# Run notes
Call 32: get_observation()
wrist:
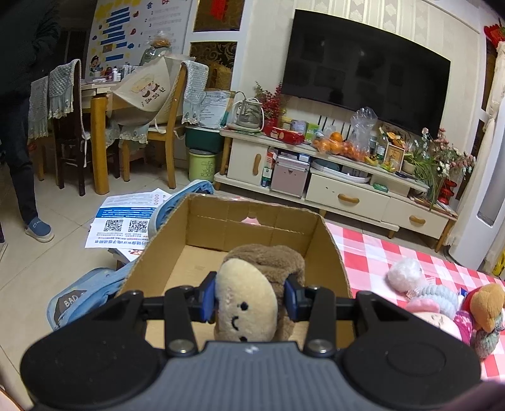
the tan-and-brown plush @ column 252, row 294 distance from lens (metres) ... 0.103
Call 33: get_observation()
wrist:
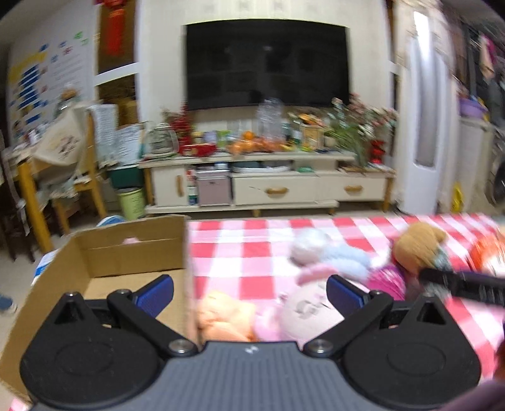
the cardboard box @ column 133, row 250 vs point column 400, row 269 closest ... point column 400, row 269
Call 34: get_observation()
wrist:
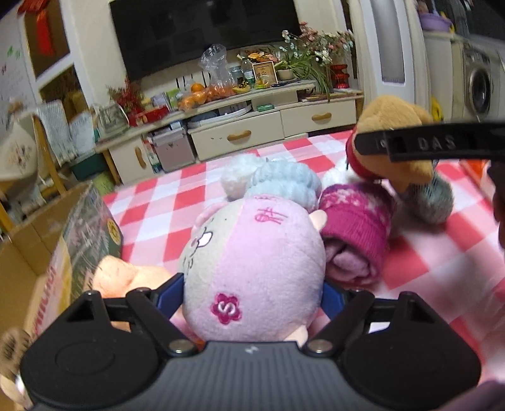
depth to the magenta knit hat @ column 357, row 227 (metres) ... 0.167
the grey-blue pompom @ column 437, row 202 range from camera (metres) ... 0.185
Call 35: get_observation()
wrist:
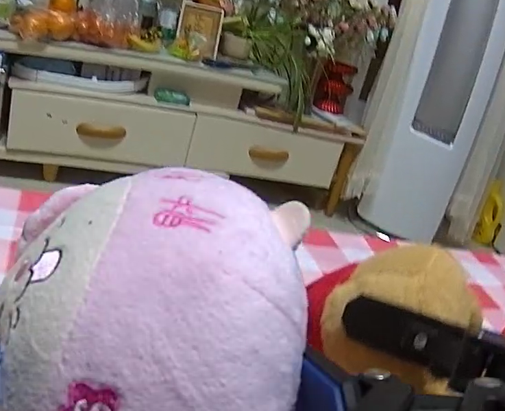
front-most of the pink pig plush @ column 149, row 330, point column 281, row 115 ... pink pig plush @ column 149, row 330
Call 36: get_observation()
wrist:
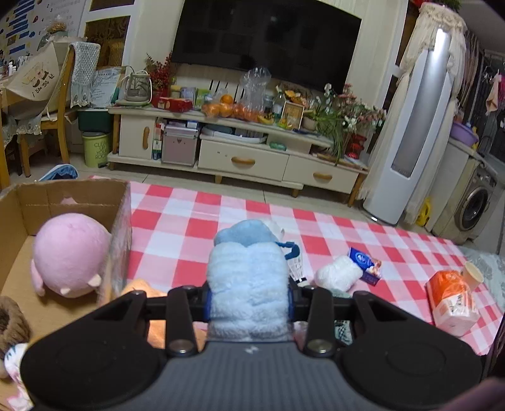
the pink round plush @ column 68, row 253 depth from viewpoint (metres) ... 0.182
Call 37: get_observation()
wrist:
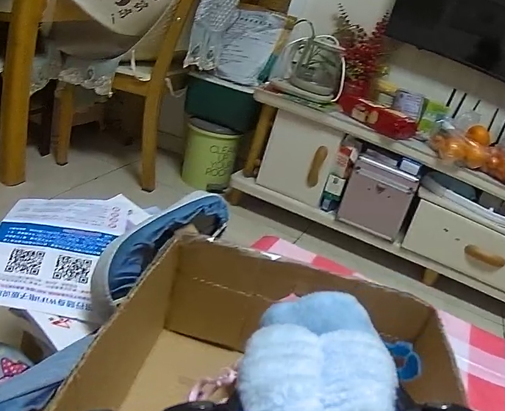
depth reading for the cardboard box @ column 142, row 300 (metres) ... 0.270
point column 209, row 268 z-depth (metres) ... 0.328
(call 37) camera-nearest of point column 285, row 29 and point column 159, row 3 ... point column 159, row 3
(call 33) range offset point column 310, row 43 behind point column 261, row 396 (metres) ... 1.128
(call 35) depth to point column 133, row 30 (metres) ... 1.286
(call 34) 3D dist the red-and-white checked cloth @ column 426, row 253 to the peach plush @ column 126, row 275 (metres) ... 0.289
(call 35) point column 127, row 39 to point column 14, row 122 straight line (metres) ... 0.372
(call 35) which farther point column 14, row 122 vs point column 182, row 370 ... point column 14, row 122
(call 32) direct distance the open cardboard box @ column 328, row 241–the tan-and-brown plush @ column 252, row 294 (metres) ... 0.197
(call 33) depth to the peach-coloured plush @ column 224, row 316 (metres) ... 0.223
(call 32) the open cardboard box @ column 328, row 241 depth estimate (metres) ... 0.276
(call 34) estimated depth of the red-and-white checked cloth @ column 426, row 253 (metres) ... 0.194
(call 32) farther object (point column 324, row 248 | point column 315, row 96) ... point column 315, row 96
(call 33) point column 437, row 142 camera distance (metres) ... 1.068
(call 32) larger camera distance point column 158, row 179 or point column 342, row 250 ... point column 158, row 179
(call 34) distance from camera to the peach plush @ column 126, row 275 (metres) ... 0.176
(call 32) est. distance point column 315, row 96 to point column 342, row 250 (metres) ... 1.213
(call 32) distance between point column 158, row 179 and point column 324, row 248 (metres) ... 1.482
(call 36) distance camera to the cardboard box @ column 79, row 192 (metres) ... 0.254
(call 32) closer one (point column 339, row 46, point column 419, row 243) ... point column 339, row 46
